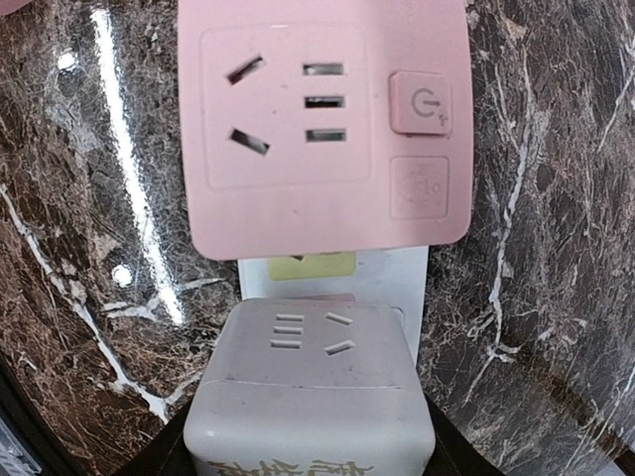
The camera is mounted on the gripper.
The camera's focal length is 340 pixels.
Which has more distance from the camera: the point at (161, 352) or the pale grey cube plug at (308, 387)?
the point at (161, 352)
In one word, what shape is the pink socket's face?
Square
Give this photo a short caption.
Pink and grey socket adapters on dark marble
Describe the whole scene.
A pink socket adapter with outlet slots and a power-symbol button sits on a dark, white-veined marble-look surface. Below it, a pale grey adapter with outlet slots is at the bottom of the view, between dark gripper parts. A white item with a yellowish patch is partly visible between them.
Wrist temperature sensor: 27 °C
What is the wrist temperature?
27 °C
